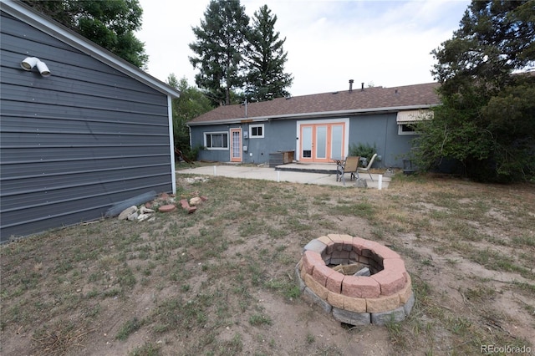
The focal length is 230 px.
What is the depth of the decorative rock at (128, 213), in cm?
436.7
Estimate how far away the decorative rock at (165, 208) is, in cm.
455.5
